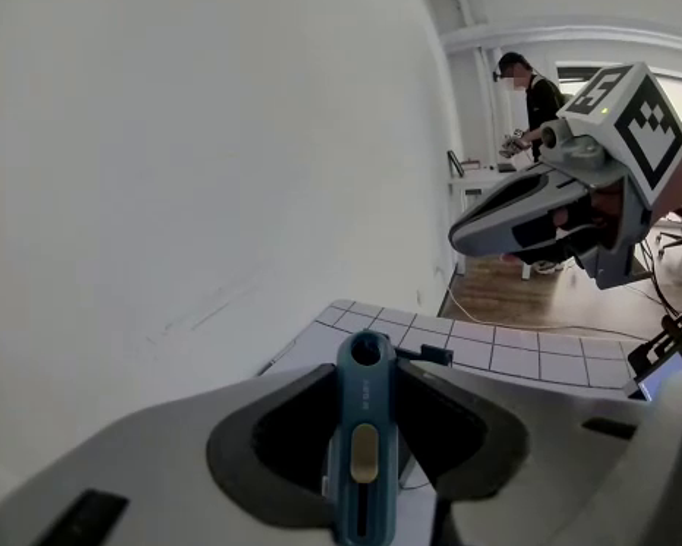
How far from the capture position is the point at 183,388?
0.819 ft

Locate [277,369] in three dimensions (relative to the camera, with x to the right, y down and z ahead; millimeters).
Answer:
(-104, 157, 341)

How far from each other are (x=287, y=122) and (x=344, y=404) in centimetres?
41.8

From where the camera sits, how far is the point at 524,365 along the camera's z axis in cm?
22.9

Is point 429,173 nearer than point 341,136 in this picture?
No

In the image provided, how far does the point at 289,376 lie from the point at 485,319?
138.9cm

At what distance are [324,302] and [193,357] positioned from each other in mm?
259

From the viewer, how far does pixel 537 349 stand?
0.239m

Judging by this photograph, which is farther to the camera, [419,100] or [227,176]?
[419,100]

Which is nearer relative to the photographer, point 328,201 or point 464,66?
point 328,201

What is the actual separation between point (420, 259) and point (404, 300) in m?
0.226

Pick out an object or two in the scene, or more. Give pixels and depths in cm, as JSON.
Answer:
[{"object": "teal-blue utility knife", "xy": [360, 450], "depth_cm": 8.1}]

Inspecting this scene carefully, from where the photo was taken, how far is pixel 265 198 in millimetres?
330

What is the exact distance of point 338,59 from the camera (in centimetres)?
40.0

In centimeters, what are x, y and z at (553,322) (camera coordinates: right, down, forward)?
(122.0, 31.3, 94.3)

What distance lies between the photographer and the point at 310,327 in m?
0.421

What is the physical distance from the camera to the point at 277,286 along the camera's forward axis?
0.365 m

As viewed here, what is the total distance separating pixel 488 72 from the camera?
1355 millimetres
